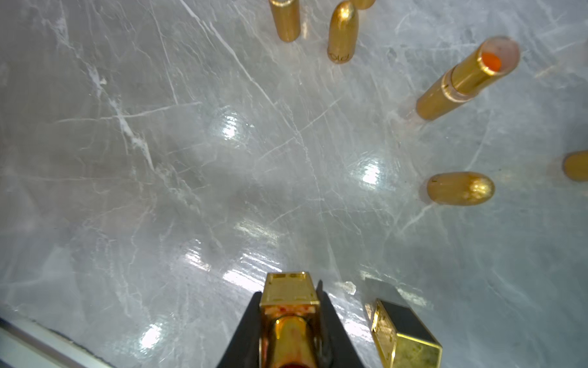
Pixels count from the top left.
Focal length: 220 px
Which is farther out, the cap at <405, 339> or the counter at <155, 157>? The counter
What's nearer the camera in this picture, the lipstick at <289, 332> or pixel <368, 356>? The lipstick at <289, 332>
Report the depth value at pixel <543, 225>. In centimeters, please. 14.1 centimeters
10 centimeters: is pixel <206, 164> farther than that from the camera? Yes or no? Yes
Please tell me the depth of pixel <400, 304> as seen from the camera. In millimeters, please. 150 millimeters
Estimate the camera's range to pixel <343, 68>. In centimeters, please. 15.9 centimeters
